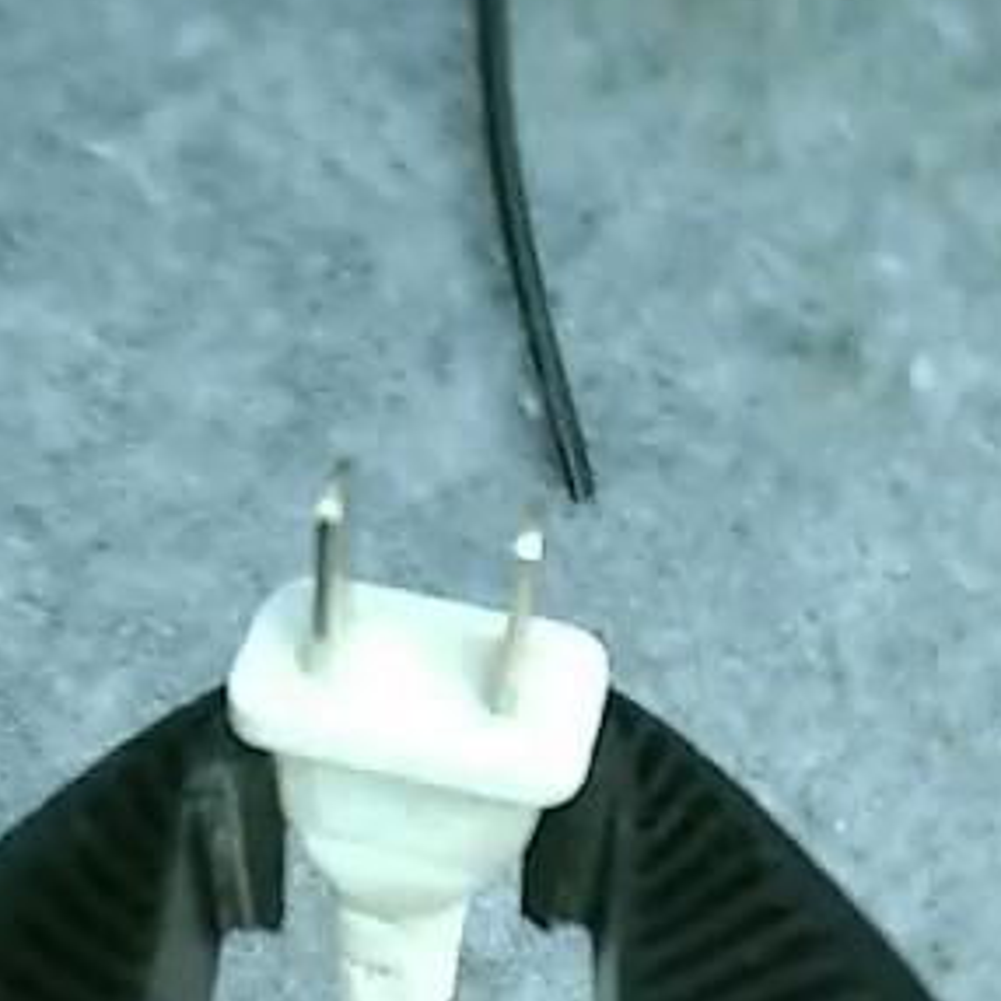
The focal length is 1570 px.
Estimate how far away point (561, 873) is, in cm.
11.5
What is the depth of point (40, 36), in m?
0.174
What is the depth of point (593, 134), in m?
0.177
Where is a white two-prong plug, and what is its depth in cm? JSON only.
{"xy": [425, 726], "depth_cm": 11.0}
